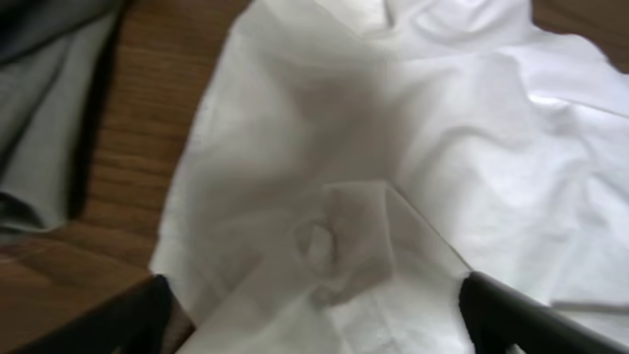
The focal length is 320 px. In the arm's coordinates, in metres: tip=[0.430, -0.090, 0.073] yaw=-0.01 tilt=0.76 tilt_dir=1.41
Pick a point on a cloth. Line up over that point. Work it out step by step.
Cloth: at (418, 103)
Where the gripper would land: (292, 283)
Gap right in the image ≈ 0.079 m
Gap up in the image ≈ 0.115 m
Image right, in the arm's axes = (cos(yaw), sin(yaw)) = (cos(-0.01), sin(-0.01)) = (1.000, -0.010)
Image up, in the arm's axes = (-sin(yaw), cos(yaw)) = (0.010, 1.000)
Move = gap right × image right + gap up × image up = 0.079 × (1.000, -0.010) + 0.115 × (0.010, 1.000) = (0.080, 0.114) m
Goal = tip + move = (0.430, -0.090) + (0.080, 0.114) = (0.510, 0.024) m
Distance to move = √(0.080² + 0.114²) = 0.139 m
Lined up before moving (within 0.02 m)? 0.139 ≥ 0.02, so no
